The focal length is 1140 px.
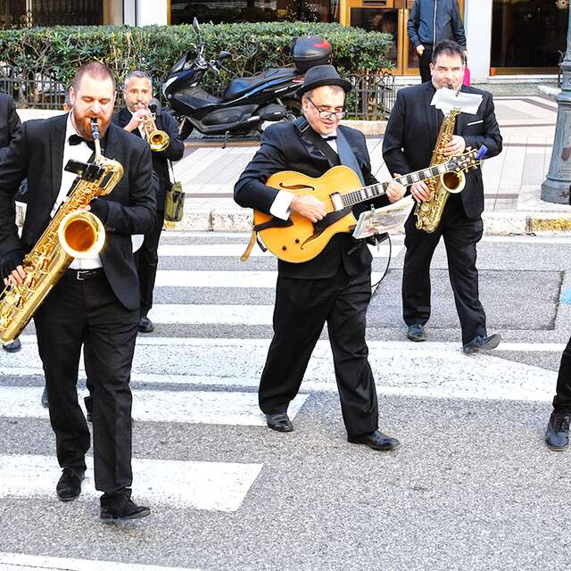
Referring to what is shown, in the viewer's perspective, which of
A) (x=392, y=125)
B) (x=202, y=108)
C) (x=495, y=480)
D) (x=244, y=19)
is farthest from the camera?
(x=244, y=19)

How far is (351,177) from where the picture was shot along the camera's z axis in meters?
5.90

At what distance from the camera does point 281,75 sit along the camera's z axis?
1532cm

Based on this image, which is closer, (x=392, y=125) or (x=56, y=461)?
(x=56, y=461)

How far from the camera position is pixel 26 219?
17.1ft

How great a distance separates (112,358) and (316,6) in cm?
1952

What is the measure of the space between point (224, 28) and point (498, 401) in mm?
11174

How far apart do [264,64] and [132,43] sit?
1984 millimetres

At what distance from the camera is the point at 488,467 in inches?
229

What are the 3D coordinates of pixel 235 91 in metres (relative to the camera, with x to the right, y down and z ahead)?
(-0.66, -2.60, 15.35)

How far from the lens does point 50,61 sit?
17.0 meters

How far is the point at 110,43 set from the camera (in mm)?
16812

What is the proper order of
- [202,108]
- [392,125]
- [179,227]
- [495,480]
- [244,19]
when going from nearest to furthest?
[495,480]
[392,125]
[179,227]
[202,108]
[244,19]

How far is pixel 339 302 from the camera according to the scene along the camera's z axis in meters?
6.04

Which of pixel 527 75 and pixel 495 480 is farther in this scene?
pixel 527 75

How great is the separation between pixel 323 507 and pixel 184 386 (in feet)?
6.75

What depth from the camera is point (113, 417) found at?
514 centimetres

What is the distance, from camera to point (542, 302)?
8.95 m

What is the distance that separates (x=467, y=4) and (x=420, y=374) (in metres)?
17.6

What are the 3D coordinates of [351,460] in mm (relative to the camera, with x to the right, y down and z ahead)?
(339, 906, 5914)

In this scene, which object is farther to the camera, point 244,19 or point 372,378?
point 244,19

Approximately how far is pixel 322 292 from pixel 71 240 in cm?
163

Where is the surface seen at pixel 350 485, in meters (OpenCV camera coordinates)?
(0.32, 0.98, 5.59)
